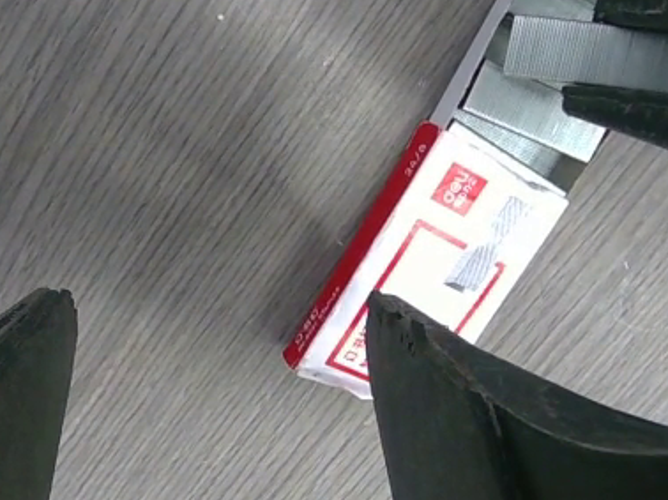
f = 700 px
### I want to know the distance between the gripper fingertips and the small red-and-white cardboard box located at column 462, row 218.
roughly 2.4 in

